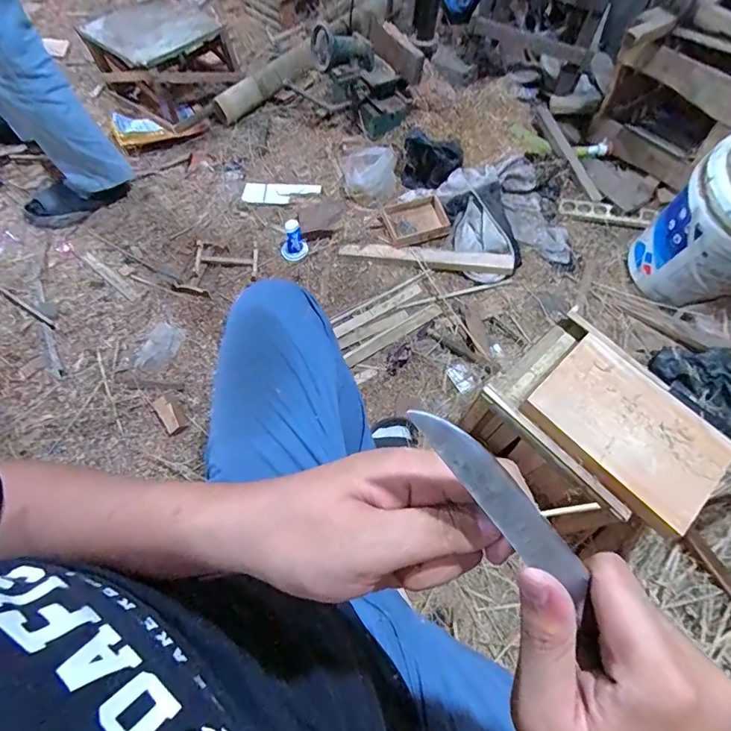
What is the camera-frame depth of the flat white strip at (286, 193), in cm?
129.6
